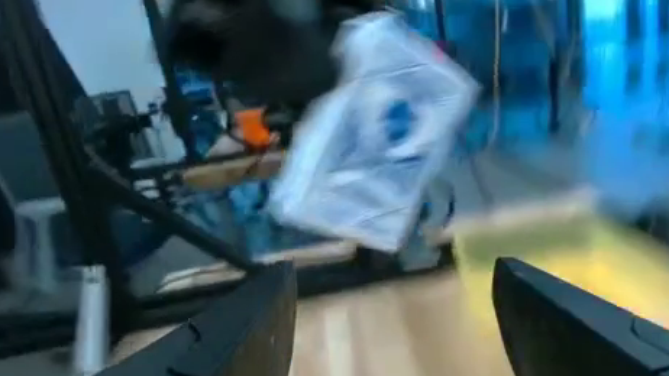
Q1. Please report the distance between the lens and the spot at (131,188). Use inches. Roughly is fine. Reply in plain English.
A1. The spot at (131,188) sits about 25 in away.

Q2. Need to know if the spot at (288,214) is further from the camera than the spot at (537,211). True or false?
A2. False

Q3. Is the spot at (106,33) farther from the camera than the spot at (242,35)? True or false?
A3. True

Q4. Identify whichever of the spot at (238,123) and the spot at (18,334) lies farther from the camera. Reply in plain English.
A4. My answer is the spot at (238,123).

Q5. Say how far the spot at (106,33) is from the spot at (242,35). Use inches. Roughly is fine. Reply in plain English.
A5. Just about 142 in.

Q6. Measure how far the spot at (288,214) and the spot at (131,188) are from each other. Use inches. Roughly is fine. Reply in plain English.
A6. Estimated: 19 in.

